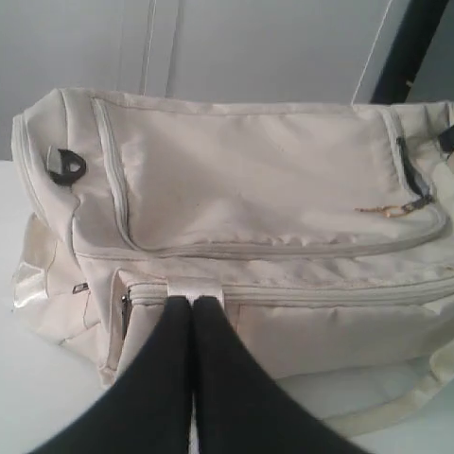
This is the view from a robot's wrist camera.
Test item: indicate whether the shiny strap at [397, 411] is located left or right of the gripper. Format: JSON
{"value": "right"}

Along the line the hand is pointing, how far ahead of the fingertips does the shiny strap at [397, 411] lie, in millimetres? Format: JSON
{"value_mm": 228}

